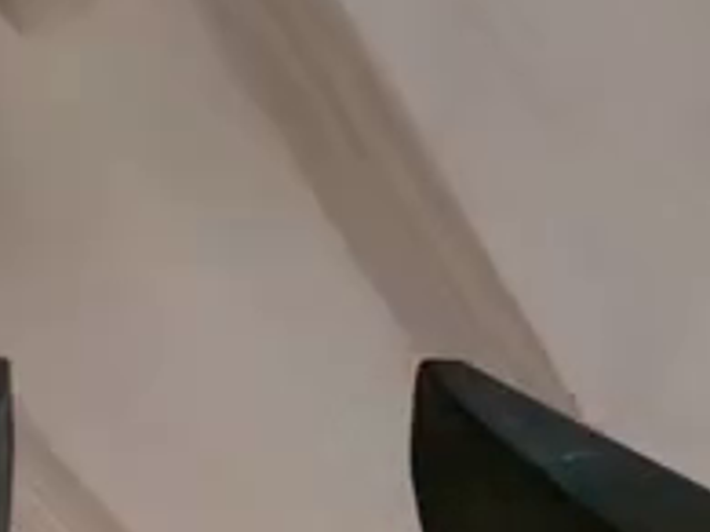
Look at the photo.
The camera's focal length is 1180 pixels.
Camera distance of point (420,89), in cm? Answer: Approximately 18.5 centimeters
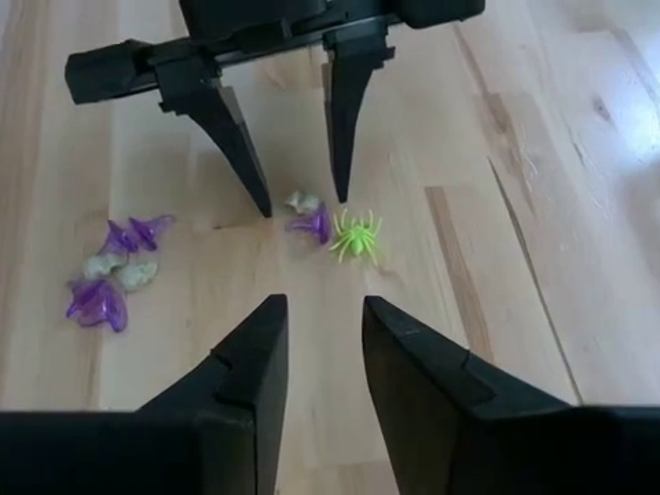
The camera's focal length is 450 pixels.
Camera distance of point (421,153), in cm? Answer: Approximately 26.9 centimeters
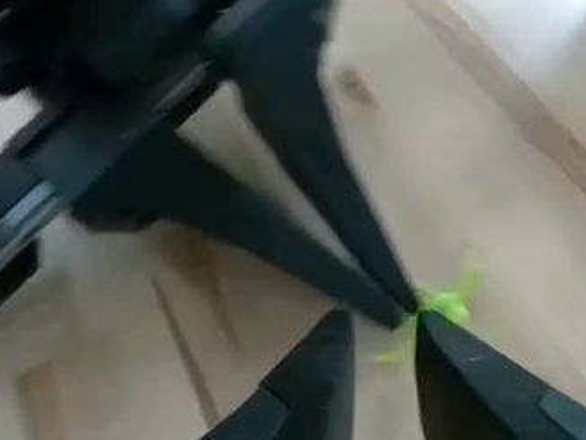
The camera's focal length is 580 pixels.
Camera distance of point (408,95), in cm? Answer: Approximately 19.0 centimeters
